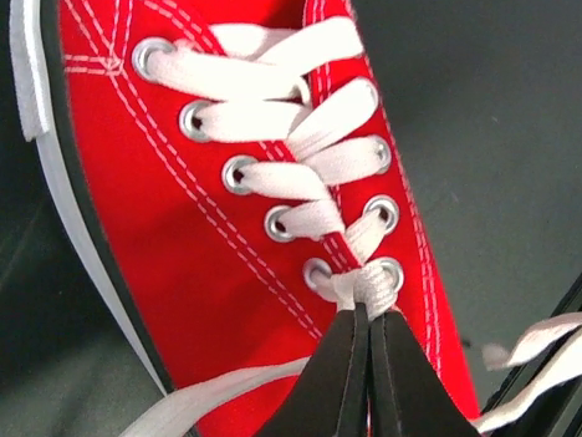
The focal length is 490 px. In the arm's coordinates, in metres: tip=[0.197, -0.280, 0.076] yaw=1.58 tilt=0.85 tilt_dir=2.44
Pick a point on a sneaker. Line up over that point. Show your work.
Sneaker: pixel (202, 103)
Where the gripper would land: (283, 313)
Gap right in the picture ~ -0.026 m
Gap up in the picture ~ 0.049 m
Picture right, in the arm's axes = (cos(yaw), sin(yaw)) = (cos(1.58), sin(1.58)) = (-0.009, 1.000)
Picture up, in the arm's axes = (-sin(yaw), cos(yaw)) = (-1.000, -0.009)
Move = gap right * picture right + gap up * picture up = -0.026 * (-0.009, 1.000) + 0.049 * (-1.000, -0.009) = (-0.049, -0.026) m
New position = tip + move = (0.197, -0.280) + (-0.049, -0.026) = (0.148, -0.306) m
Length of the move = sqrt((-0.049)**2 + (-0.026)**2) = 0.055 m
Lined up before moving (within 0.02 m)? 0.055 >= 0.02, so no
